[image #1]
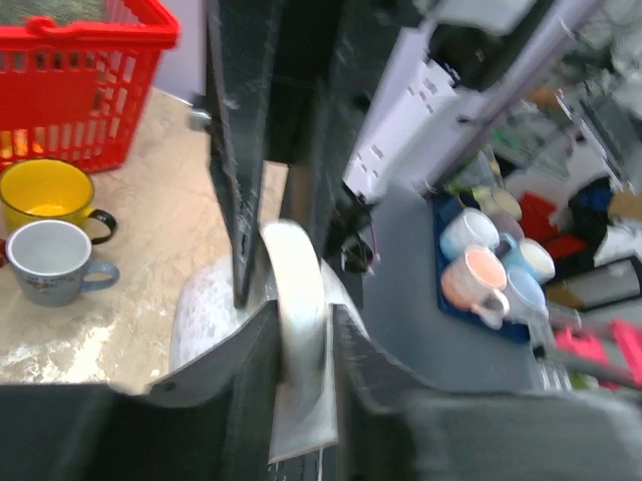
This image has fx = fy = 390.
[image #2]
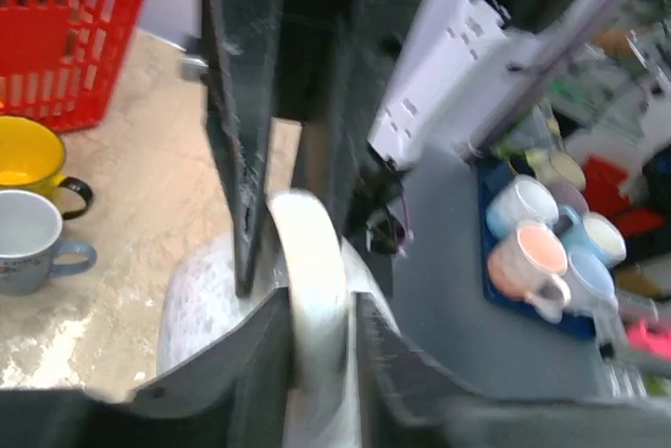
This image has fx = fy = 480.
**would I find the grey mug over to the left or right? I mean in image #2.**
left

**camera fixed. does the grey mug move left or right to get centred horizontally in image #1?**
right

